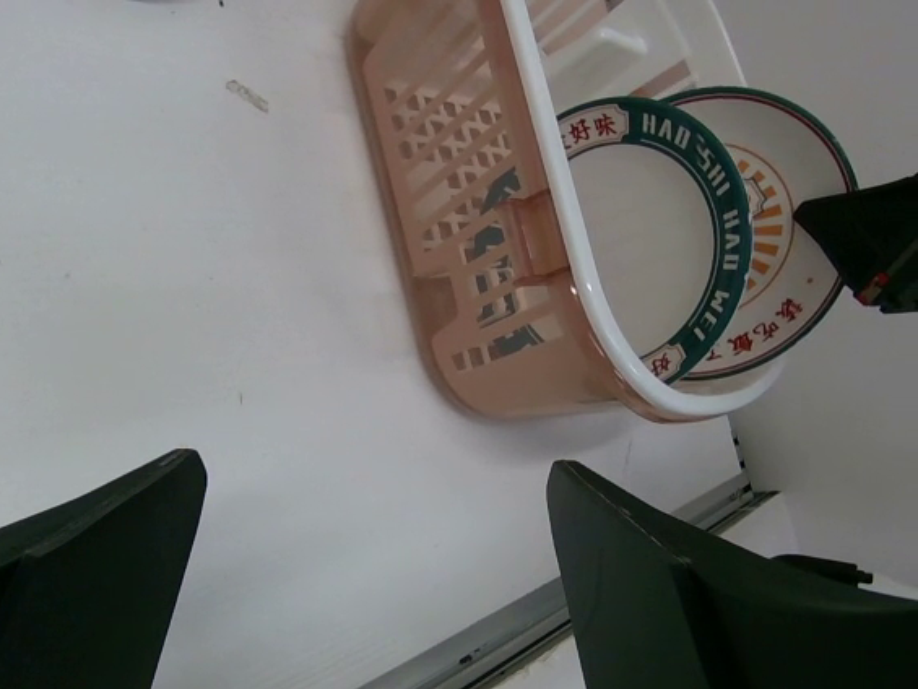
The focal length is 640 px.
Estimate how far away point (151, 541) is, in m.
0.122
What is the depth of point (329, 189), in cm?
44.3
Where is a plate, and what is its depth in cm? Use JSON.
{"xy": [790, 158], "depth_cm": 40.8}
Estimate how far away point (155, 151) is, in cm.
36.6
